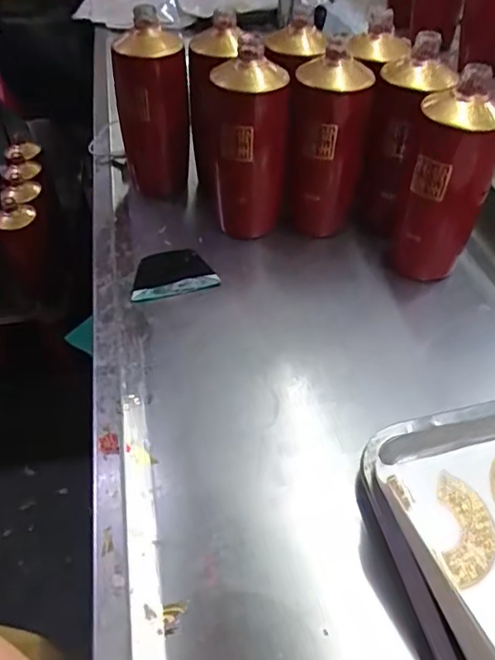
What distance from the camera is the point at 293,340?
21.12 inches

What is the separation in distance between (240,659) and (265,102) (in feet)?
1.578

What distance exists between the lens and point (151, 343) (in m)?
0.520

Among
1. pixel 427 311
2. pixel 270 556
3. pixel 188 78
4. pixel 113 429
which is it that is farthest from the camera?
pixel 188 78

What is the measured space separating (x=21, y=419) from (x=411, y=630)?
109.8cm

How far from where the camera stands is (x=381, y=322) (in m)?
0.573

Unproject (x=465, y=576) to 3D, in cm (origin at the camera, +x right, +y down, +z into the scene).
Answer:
(14.4, 16.3, 36.5)

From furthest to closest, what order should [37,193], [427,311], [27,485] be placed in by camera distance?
[27,485]
[37,193]
[427,311]

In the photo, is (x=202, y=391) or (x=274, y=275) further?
(x=274, y=275)

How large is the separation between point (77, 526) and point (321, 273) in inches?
31.80

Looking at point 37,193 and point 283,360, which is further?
point 37,193

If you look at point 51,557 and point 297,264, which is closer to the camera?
point 297,264

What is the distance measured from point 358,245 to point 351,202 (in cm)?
5.6

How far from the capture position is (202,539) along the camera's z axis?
38.6 cm

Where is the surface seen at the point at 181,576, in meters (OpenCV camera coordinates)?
(-0.044, 0.165, 0.369)

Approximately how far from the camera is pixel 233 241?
64.2cm

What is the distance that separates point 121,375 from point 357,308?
25.2 centimetres

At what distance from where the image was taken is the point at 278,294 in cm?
58.2

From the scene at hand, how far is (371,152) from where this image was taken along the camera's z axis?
23.36 inches

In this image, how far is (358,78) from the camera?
55.9cm

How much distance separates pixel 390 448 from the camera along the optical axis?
1.374 feet

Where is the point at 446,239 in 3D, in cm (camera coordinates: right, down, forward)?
(20.7, -9.4, 57.1)

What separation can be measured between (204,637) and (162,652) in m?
0.027
